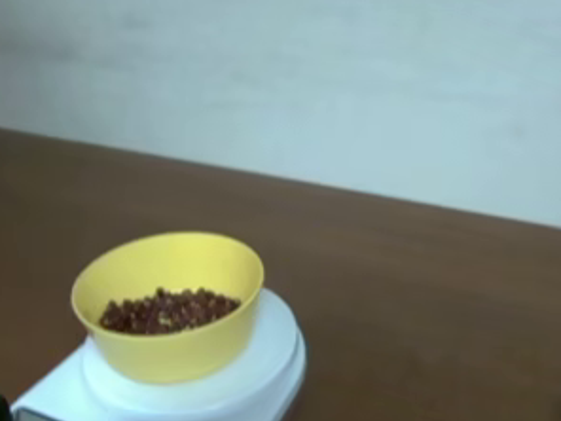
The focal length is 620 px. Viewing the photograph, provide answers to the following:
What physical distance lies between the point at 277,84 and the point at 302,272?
24.3cm

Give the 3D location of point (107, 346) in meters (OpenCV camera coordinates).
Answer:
(-0.100, 0.078, 0.362)

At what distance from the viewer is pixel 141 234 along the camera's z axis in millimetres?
633

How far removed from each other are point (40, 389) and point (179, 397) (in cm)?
9.9

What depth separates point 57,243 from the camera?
0.62 metres

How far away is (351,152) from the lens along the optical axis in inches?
27.16

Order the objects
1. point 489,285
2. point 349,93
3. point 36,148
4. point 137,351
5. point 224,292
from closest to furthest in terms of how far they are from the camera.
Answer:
point 137,351
point 224,292
point 489,285
point 349,93
point 36,148

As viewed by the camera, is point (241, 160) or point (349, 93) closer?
point (349, 93)

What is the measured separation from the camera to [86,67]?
81.4 centimetres

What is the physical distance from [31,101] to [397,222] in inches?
22.06

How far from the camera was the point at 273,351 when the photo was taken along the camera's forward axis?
0.40 m

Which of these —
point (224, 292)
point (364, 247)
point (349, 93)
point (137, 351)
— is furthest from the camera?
point (349, 93)

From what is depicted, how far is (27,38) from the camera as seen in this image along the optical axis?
84.1cm

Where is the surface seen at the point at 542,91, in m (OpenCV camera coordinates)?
(0.250, -0.113, 0.571)

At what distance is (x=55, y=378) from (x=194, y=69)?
433mm

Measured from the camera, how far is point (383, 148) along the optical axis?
2.199ft

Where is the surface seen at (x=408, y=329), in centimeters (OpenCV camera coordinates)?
(10.1, 9.3, 48.1)

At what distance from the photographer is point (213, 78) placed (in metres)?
0.73

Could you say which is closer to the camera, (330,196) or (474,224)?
(474,224)

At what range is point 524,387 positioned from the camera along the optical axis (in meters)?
0.42

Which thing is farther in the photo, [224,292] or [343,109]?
[343,109]

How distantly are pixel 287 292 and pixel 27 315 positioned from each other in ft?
0.70

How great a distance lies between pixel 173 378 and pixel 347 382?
0.415 ft
